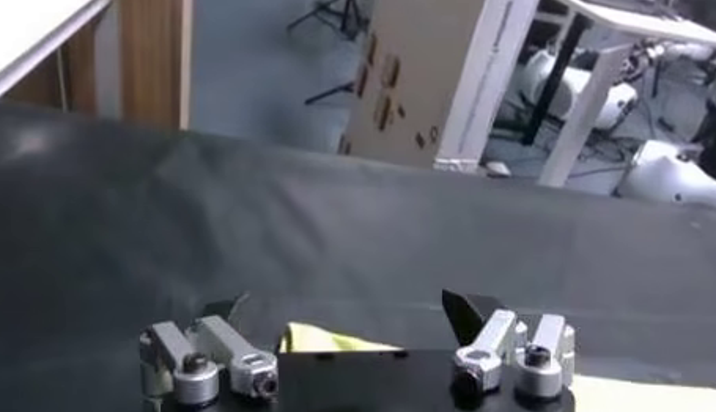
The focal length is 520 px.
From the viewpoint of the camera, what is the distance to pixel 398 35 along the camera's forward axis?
1.46m

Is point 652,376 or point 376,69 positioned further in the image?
point 376,69

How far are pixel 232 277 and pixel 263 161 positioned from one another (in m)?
0.13

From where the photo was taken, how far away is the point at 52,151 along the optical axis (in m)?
0.34

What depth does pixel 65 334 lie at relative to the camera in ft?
0.79

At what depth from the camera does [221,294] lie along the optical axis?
0.28m

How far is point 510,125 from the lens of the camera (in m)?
2.64

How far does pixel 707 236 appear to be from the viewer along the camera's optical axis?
18.43 inches

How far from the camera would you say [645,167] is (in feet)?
6.57

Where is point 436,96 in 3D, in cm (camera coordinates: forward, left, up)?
(121.6, -18.3, 25.7)

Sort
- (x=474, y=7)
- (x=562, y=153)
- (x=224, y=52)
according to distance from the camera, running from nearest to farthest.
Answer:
(x=474, y=7)
(x=562, y=153)
(x=224, y=52)

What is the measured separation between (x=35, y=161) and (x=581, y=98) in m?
1.46

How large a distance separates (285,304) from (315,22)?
326.1cm

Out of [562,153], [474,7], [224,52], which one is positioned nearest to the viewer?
[474,7]

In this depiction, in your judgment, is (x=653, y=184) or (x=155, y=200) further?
(x=653, y=184)

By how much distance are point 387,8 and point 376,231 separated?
134.2 cm

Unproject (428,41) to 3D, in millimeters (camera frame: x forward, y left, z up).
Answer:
(1260, -172, 403)

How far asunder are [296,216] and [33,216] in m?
0.16

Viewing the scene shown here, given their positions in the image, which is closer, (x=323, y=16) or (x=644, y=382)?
(x=644, y=382)

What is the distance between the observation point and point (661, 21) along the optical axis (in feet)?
4.28

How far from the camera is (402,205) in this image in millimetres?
395

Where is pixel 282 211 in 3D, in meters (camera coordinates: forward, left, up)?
(0.354, 0.052, -0.004)

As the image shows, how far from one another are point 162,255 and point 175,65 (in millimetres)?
720
